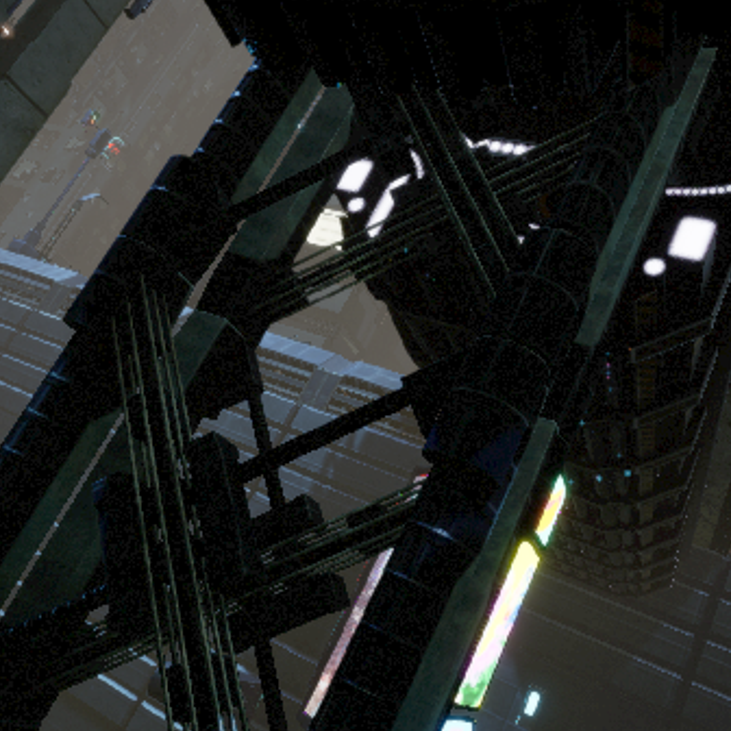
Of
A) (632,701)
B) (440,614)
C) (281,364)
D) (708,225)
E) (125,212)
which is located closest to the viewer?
(440,614)

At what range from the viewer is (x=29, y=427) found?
4309mm

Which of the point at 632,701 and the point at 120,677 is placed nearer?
the point at 632,701

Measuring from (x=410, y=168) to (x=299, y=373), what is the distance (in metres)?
17.3

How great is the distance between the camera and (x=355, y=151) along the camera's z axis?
452cm

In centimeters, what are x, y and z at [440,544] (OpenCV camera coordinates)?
(35, 82, 307)

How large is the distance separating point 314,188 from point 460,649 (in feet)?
12.3

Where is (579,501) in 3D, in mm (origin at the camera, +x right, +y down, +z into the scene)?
(3000, 1900, 9263)

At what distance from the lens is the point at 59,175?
5589cm

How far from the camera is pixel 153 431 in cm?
402

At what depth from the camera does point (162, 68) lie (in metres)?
58.0

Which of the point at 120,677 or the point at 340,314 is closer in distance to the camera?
the point at 120,677

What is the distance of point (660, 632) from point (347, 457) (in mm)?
9052

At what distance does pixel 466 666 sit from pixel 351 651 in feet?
4.73

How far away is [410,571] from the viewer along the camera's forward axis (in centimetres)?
303

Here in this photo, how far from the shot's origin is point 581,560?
1302 centimetres

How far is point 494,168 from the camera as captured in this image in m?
5.32

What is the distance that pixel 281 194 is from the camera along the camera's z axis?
4613 mm

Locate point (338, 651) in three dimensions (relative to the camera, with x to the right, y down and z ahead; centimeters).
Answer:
(-62, 709, 1672)

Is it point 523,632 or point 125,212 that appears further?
point 125,212

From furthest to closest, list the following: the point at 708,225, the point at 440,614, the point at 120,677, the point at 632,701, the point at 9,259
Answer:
the point at 9,259
the point at 120,677
the point at 632,701
the point at 708,225
the point at 440,614

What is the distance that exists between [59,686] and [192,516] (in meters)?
2.09

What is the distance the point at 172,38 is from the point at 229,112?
6049cm
